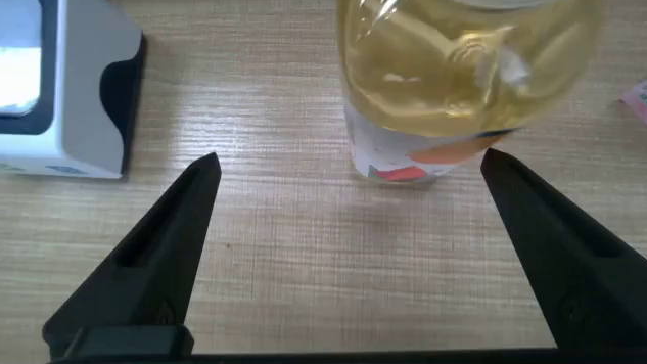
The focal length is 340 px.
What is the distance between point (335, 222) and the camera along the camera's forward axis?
0.23 m

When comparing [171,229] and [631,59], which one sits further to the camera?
[631,59]

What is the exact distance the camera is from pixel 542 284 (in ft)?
0.29

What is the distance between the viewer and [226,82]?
257 mm

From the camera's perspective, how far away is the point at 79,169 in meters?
0.22

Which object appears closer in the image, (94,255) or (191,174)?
(191,174)

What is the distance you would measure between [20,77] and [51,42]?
29 mm

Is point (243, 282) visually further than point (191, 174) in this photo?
Yes

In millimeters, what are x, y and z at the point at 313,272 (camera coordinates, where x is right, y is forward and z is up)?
(-7, 229, -61)

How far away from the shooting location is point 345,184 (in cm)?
23.7

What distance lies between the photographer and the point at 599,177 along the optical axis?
22.5 cm

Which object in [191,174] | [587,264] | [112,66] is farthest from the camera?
[112,66]

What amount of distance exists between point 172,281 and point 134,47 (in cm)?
23.0

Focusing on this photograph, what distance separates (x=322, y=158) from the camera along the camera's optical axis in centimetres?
24.1

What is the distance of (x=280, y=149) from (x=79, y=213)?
157 mm

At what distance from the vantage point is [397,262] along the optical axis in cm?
22.7

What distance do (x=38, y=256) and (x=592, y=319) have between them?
0.32m

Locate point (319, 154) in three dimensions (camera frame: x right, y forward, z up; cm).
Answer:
(-0.3, 24.2, 2.0)

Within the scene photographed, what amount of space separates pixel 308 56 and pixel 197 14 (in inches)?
3.93

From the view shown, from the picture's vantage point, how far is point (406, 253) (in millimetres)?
227

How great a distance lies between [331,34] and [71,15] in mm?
168

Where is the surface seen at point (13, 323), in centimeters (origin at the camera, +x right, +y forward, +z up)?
(-21.8, 23.5, -10.0)

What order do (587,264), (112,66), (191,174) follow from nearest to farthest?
(587,264), (191,174), (112,66)
